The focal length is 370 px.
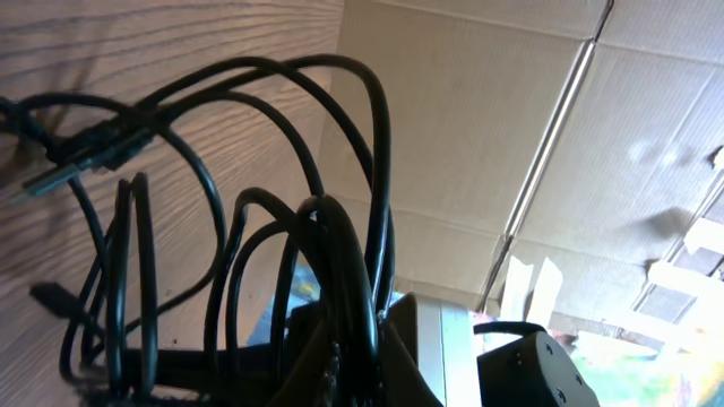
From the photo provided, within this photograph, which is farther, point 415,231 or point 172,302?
point 415,231

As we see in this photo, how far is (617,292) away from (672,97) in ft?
1.368

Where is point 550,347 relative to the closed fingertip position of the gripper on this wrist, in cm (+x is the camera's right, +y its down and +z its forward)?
(9.8, 4.1, 9.4)

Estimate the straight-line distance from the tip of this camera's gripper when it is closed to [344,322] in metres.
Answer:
0.018

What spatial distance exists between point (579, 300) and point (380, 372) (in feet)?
3.010

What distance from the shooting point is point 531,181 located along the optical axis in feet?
2.346

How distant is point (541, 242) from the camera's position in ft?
2.533

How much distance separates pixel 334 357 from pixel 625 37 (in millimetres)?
727

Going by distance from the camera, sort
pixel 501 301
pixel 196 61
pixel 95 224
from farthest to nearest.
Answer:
1. pixel 501 301
2. pixel 196 61
3. pixel 95 224

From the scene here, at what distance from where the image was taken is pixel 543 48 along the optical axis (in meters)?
0.607

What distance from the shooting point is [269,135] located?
1.503 ft

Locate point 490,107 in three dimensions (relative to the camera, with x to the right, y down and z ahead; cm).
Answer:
(23.1, -17.4, 66.5)

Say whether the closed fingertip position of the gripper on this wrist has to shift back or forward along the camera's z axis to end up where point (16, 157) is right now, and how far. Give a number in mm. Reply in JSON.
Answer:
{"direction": "forward", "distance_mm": 68}

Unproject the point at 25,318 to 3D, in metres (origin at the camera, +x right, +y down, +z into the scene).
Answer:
(-0.177, 0.060, 0.191)

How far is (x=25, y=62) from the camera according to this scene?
15.6 cm

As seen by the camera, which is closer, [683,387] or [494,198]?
[494,198]

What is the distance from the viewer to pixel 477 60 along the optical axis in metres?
0.633

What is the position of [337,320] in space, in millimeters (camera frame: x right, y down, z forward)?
(-6, 26, 81)

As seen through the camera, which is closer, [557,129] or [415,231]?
[557,129]

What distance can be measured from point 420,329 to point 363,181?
665 millimetres

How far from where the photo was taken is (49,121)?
173mm

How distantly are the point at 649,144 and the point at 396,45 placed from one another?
1.586 feet

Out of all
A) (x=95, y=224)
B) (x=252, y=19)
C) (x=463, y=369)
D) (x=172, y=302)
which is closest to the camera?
(x=463, y=369)

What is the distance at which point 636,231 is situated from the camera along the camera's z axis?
0.726 metres

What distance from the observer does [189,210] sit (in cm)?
32.2

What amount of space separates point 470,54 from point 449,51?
0.116 ft

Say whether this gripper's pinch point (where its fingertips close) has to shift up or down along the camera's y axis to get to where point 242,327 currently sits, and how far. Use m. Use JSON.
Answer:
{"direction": "down", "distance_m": 0.155}
